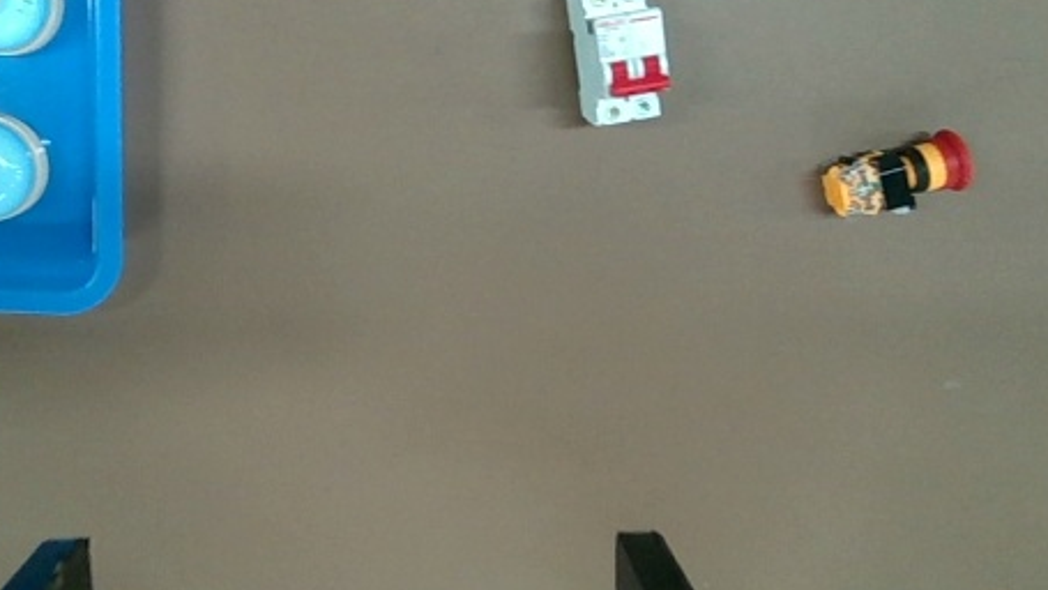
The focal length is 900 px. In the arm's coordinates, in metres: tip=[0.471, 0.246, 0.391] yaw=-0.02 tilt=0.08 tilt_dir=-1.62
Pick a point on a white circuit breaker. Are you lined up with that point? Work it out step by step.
White circuit breaker: pixel (616, 21)
Where the gripper would land: (390, 201)
Gap right in the picture ~ 0.122 m
Gap up in the picture ~ 0.105 m
Picture right, in the arm's axes = (cos(yaw), sin(yaw)) = (cos(-0.02), sin(-0.02)) = (1.000, -0.020)
Picture up, in the arm's axes = (-sin(yaw), cos(yaw)) = (0.020, 1.000)
Move = gap right * picture right + gap up * picture up = 0.122 * (1.000, -0.020) + 0.105 * (0.020, 1.000) = (0.124, 0.103) m
New position = tip + move = (0.471, 0.246) + (0.124, 0.103) = (0.595, 0.349) m
Length of the move = sqrt(0.124**2 + 0.103**2) = 0.161 m
Lined up (within 0.02 m)? 0.161 >= 0.02, so no
